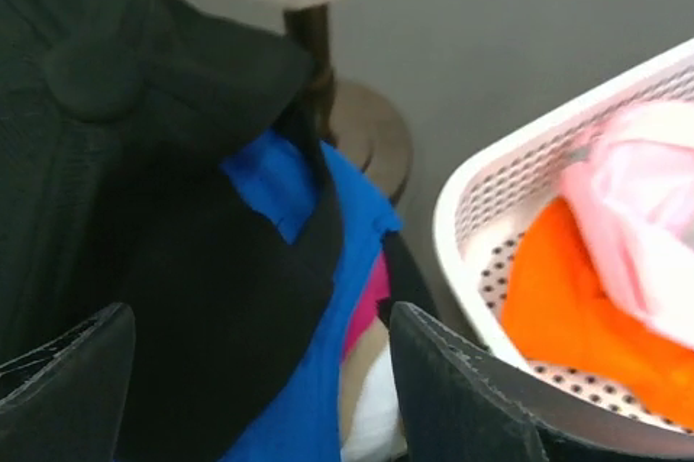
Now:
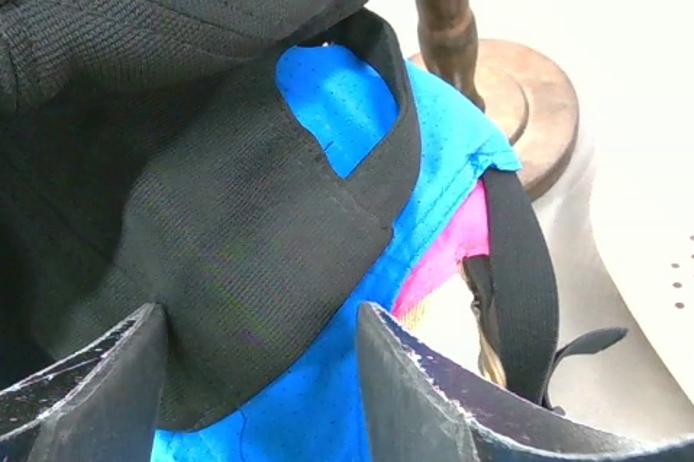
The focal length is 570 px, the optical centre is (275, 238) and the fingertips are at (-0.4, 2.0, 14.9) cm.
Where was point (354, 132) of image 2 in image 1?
[291, 205]
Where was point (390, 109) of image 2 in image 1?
[313, 184]
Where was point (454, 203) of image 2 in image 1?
[371, 261]
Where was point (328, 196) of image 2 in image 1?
[284, 261]
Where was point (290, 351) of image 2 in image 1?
[272, 387]
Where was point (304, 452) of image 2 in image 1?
out of view
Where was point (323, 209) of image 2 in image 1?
[283, 271]
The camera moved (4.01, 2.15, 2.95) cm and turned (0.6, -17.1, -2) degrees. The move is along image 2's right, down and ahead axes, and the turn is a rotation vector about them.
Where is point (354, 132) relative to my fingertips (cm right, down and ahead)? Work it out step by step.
Same point in image 1: (291, 205)
Lens distortion: small
With the camera's turn undone = (291, 205) rotated by (-0.6, 17.1, 2) degrees = (469, 213)
Disparity in x = 469 - 354 = 115 px
Pixels from centre = 469 - 275 = 194 px
Depth = (focal length * move right - pixels from centre * move ahead) / disparity = (570 * 4.01 - 194 * 2.95) / 115 = (2285.7 - 572.3) / 115 = 1713.4 / 115 = 14.9 cm
Right of the camera = (x - centre x) * depth / focal length = (354 - 275) * 14.9 / 570 = 2.1 cm
Down from the camera = (y - centre y) * depth / focal length = (132 - 238) * 14.9 / 570 = -2.8 cm
From the fingertips = (right, down, depth) - fingertips = (2.1, -2.8, 14.9) - (-0.4, 2.0, 14.9) = (2.5, -4.8, 0.0) cm
If I closed now, would that point be between the fingertips? no
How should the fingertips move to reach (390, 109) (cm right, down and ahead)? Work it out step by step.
Same point in image 1: (313, 184)
Lens distortion: small
With the camera's turn undone = (313, 184) rotated by (-0.6, 17.1, 2) degrees = (495, 191)
Disparity in x = 495 - 390 = 105 px
Pixels from centre = 495 - 275 = 220 px
Depth = (focal length * move right - pixels from centre * move ahead) / disparity = (570 * 4.01 - 220 * 2.95) / 105 = (2285.7 - 649) / 105 = 1636.7 / 105 = 15.6 cm
Right of the camera = (x - centre x) * depth / focal length = (390 - 275) * 15.6 / 570 = 3.1 cm
Down from the camera = (y - centre y) * depth / focal length = (109 - 238) * 15.6 / 570 = -3.5 cm
From the fingertips = (right, down, depth) - fingertips = (3.1, -3.5, 15.6) - (-0.4, 2.0, 14.9) = (3.5, -5.5, 0.7) cm
If I closed now, would that point be between the fingertips? no
